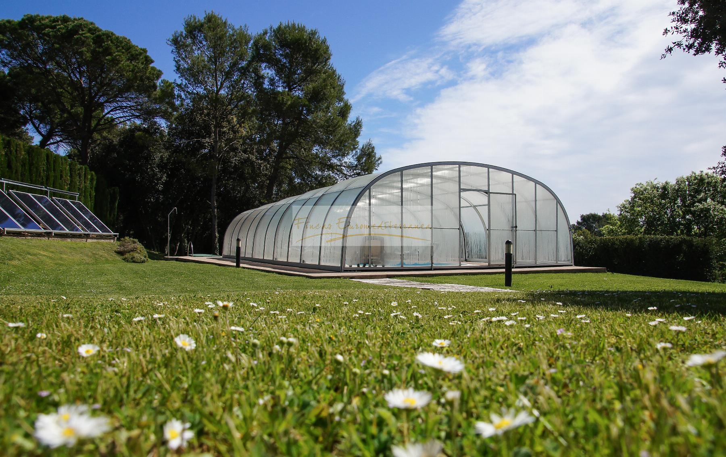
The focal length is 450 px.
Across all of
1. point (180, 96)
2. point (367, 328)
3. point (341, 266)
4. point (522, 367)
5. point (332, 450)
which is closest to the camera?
point (332, 450)

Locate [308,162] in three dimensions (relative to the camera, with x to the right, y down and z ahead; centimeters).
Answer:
(-364, -438, 2991)

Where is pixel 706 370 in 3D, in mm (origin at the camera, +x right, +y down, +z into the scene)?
(1145, 474, 1497)

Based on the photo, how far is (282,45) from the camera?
95.1 feet

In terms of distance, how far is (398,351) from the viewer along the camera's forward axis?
197 centimetres

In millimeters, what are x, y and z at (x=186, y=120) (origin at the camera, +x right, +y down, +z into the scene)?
(-11909, -7251, 30203)

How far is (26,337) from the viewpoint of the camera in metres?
2.17

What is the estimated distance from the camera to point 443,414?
1.21 m

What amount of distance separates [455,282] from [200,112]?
24374 millimetres

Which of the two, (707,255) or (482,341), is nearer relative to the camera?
(482,341)

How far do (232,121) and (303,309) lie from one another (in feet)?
93.0

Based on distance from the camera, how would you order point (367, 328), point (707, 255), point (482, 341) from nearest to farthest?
point (482, 341)
point (367, 328)
point (707, 255)

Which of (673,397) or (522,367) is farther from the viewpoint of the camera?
(522,367)

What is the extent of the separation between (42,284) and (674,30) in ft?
44.3

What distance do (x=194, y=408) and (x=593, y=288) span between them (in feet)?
35.5

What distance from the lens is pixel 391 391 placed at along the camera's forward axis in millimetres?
1396

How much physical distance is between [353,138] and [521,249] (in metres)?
15.5

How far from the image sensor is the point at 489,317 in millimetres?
3160

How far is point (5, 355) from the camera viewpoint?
1711 mm

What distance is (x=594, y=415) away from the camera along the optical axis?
109 centimetres

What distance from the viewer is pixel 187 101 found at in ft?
96.2

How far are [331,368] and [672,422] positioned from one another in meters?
1.12
